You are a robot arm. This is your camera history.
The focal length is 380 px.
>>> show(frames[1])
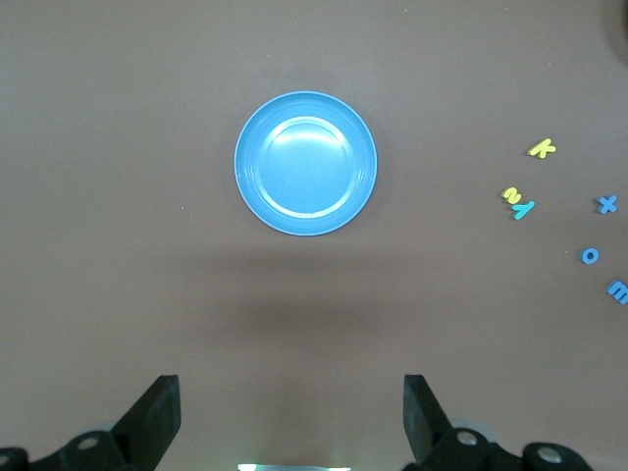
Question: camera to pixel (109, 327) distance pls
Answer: Roughly 23.5 inches from the viewpoint.

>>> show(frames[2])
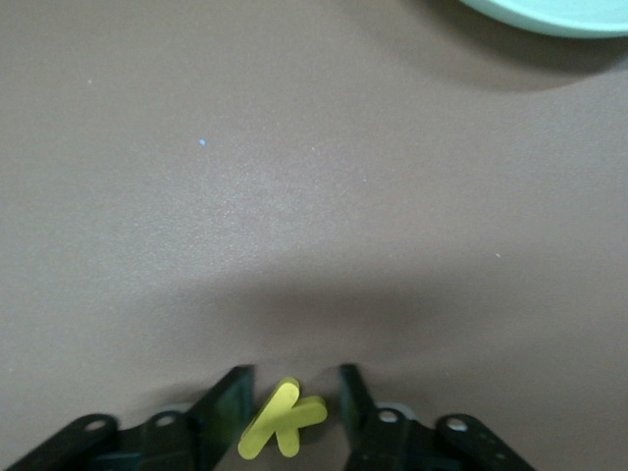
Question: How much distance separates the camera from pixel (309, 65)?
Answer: Estimated at 6.4 inches.

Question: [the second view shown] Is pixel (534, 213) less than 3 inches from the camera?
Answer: No

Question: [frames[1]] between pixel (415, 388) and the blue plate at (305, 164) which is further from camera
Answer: The blue plate at (305, 164) is deeper.

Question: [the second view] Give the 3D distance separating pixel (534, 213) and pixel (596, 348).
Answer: I'd say 2.5 inches.

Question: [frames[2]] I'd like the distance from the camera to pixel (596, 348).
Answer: Close to 6.4 inches.

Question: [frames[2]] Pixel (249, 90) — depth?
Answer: Around 6.3 inches.

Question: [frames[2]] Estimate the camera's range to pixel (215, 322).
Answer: The camera is 6.1 inches from pixel (215, 322).

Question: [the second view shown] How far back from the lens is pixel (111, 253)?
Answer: 6.1 inches.

